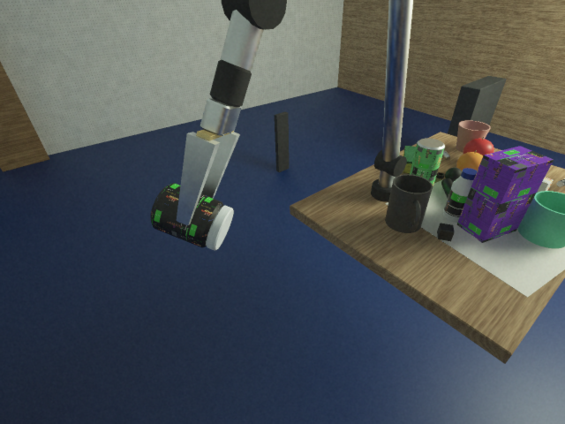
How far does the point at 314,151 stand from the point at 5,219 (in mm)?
2183

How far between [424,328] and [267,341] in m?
0.636

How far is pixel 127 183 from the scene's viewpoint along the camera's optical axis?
7.520 feet

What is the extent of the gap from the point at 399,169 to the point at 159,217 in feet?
1.862

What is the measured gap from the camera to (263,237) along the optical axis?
69.48 inches

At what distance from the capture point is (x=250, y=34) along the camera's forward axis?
0.358 meters

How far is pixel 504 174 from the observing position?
1.934 feet

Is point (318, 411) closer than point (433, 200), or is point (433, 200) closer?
point (433, 200)

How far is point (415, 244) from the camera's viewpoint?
67.6 centimetres

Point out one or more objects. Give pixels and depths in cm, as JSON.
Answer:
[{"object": "bottle", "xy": [458, 194], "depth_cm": 69.4}, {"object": "mug", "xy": [545, 220], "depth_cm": 63.3}, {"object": "can", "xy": [427, 158], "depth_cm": 79.2}, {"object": "box", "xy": [502, 192], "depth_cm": 60.1}]

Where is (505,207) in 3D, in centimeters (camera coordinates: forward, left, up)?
(62.5, -44.3, 1.0)

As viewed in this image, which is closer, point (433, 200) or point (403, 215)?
point (403, 215)

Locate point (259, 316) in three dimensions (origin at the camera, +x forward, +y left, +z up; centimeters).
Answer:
(134.4, 9.6, -44.7)

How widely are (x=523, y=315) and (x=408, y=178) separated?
332 millimetres

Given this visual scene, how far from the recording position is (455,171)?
84.3 centimetres

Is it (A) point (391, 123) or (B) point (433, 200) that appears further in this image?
(B) point (433, 200)

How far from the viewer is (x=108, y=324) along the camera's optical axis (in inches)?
52.44

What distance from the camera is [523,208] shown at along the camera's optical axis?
658 millimetres
